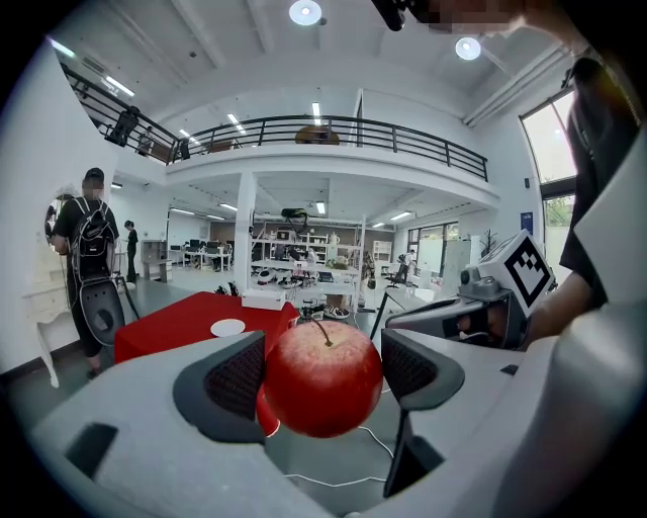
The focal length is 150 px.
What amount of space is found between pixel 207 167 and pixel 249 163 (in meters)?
1.000

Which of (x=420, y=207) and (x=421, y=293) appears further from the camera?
(x=420, y=207)

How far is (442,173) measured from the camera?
7.248ft

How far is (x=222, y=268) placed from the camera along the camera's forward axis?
5.832 meters

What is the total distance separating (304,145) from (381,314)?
277.5 cm

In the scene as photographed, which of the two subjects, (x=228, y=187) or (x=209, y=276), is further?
(x=209, y=276)

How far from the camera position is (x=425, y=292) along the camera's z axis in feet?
5.252

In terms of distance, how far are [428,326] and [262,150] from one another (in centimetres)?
310.5

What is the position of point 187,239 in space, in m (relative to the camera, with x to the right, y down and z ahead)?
(-6.170, -0.782, 5.560)

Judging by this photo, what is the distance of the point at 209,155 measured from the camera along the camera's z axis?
2287 mm

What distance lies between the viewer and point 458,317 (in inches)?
4.77

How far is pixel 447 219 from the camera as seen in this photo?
4.173 metres

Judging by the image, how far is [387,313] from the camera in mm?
3166

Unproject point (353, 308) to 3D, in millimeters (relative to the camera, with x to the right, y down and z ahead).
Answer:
(566, 980, 2777)

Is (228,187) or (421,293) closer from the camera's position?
(421,293)

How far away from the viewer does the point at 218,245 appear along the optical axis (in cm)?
588.5

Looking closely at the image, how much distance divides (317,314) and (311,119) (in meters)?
3.800

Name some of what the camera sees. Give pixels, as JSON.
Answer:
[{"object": "apple", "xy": [321, 377]}]
